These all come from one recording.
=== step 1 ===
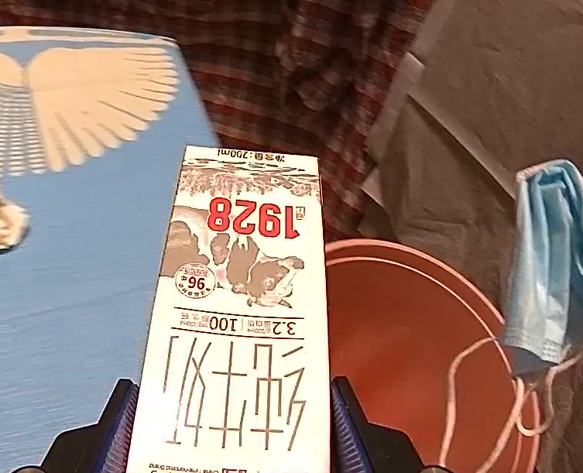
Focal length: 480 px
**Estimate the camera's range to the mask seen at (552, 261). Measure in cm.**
19.3 cm

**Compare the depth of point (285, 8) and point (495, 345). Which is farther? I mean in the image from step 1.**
Point (285, 8)

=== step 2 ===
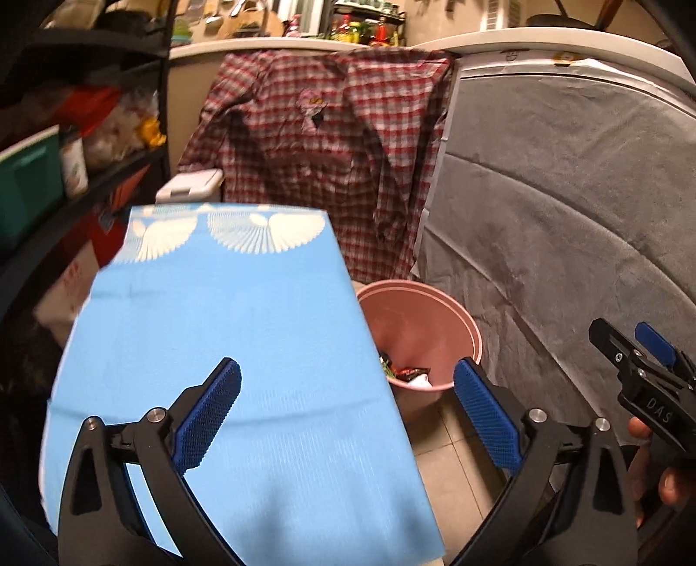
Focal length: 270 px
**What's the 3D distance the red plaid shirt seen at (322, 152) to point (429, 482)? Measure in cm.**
92.0 cm

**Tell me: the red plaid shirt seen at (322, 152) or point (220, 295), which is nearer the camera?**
Point (220, 295)

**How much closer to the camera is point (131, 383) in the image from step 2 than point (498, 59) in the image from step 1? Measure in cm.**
16.6 cm

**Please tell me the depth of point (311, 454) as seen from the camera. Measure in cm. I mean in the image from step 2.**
21.5 cm

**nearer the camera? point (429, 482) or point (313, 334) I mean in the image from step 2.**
Point (313, 334)

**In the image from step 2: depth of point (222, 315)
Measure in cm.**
34.1 cm

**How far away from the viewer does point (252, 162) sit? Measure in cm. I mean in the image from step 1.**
16.0 cm

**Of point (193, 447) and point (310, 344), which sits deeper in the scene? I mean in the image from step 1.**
Point (310, 344)

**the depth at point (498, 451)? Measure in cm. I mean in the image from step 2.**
6.3 cm

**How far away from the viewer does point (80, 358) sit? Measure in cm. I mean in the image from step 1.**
20.4 cm

